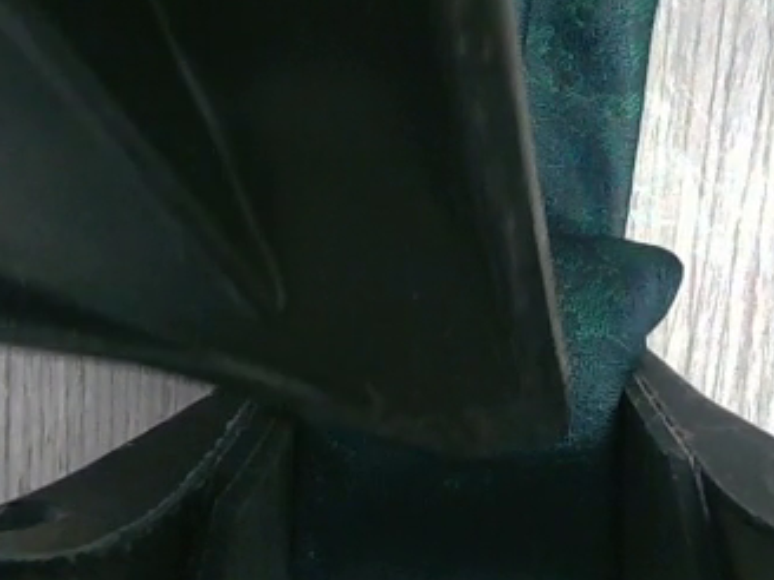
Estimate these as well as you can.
Determine the left-right offset of the teal fabric seen at (409, 536) from the fingertips.
Answer:
Left: 0.6 centimeters
